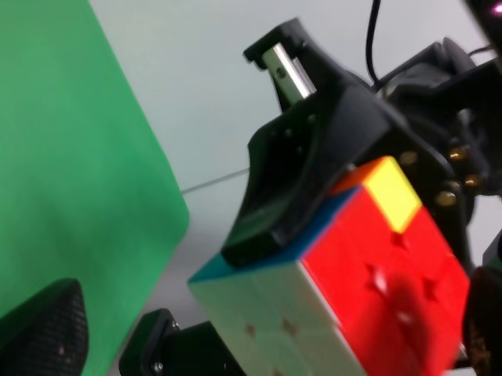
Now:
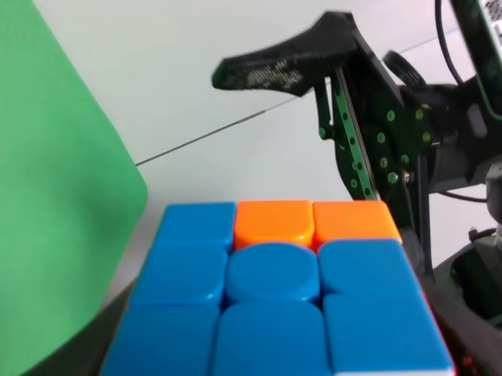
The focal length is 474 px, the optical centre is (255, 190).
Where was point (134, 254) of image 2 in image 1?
[172, 276]
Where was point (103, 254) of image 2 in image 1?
[147, 267]
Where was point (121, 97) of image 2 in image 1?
[176, 129]
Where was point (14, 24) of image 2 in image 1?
[93, 57]
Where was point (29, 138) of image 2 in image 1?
[96, 154]
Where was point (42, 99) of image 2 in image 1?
[110, 123]
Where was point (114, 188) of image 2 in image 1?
[162, 209]
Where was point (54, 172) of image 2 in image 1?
[113, 186]
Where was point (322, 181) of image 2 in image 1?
hidden
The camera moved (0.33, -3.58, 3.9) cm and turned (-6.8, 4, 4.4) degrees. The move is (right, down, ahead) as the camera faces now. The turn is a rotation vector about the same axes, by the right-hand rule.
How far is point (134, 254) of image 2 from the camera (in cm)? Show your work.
In image 1: (172, 276)
Lens distortion: small
With the camera's turn undone = (172, 276) rotated by (6.8, -4, -4.4) degrees = (144, 227)
Shift in y = 227 - 254 = -27 px
Pixels from centre = 227 - 190 = 37 px
Depth = (focal length * move down - pixels from centre * move ahead) / shift = (474 * (-3.58) - 37 * 3.9) / (-27) = (-1696.92 - 144.3) / (-27) = -1841.22 / (-27) = 68.2 cm
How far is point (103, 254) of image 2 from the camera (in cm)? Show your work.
In image 1: (147, 267)
Lens distortion: small
With the camera's turn undone = (147, 267) rotated by (6.8, -4, -4.4) degrees = (117, 220)
Shift in y = 220 - 254 = -34 px
Pixels from centre = 220 - 190 = 30 px
Depth = (focal length * move down - pixels from centre * move ahead) / shift = (474 * (-3.58) - 30 * 3.9) / (-34) = (-1696.92 - 117) / (-34) = -1813.92 / (-34) = 53.4 cm
